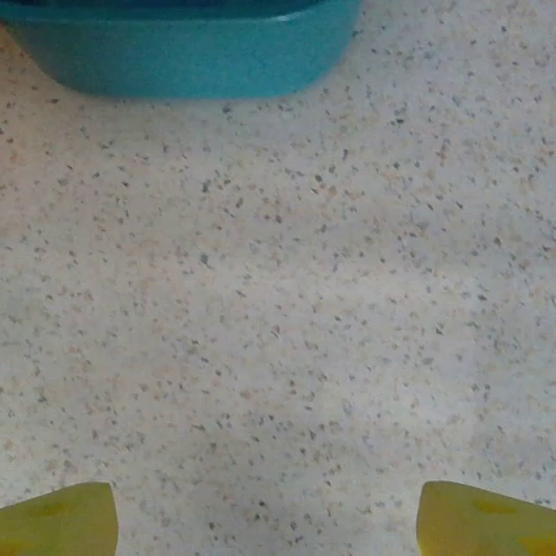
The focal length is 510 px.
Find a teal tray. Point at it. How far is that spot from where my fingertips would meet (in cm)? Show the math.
Where the fingertips would meet: at (265, 508), depth ≈ 9.3 cm
Teal tray: at (127, 48), depth ≈ 17.4 cm
Ahead = object depth - fingertip depth = 17.4 - 9.3 = 8.1 cm
Right of the fingertips ≈ -4.6 cm
Down from the fingertips ≈ -12.7 cm
Straight-line distance = sqrt(ahead^2 + right^2 + down^2) = sqrt(8.1^2 + (-4.6)^2 + (-12.7)^2) = 15.7 cm
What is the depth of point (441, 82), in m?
0.220
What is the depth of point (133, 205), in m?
0.218
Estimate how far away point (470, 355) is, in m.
0.201
